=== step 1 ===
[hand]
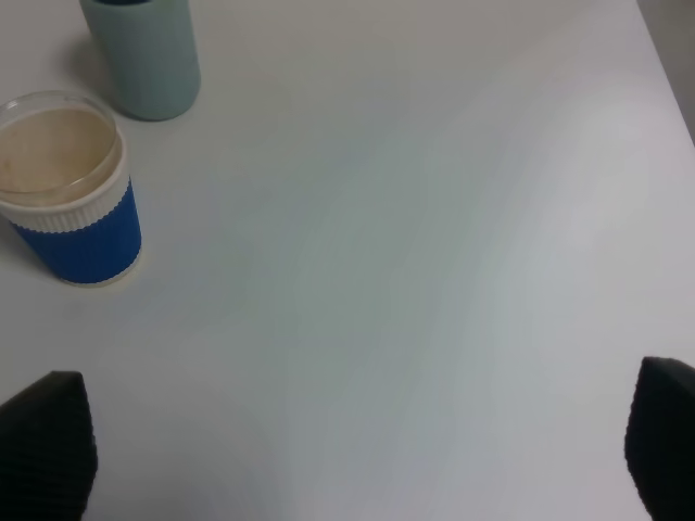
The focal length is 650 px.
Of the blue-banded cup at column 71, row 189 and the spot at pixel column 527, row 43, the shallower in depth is the blue-banded cup at column 71, row 189.
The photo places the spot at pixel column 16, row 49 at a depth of fifty-one centimetres.
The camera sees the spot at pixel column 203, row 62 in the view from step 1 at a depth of fifty-two centimetres.
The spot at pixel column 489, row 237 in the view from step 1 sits forty-three centimetres from the camera.
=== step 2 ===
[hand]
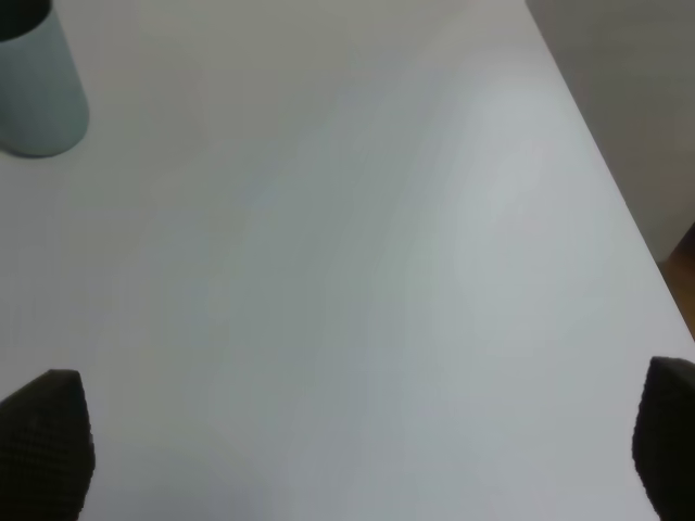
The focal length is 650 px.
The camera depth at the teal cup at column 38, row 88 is forty centimetres.
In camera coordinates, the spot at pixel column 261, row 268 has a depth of forty-one centimetres.
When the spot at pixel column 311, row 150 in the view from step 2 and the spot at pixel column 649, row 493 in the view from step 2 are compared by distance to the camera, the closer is the spot at pixel column 649, row 493 in the view from step 2.
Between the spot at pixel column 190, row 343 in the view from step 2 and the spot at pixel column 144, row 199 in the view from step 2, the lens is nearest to the spot at pixel column 190, row 343 in the view from step 2.
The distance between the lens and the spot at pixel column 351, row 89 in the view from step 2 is fifty-two centimetres.
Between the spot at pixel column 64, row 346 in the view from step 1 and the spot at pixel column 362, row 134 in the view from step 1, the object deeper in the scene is the spot at pixel column 362, row 134 in the view from step 1.
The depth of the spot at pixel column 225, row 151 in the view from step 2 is forty-seven centimetres.
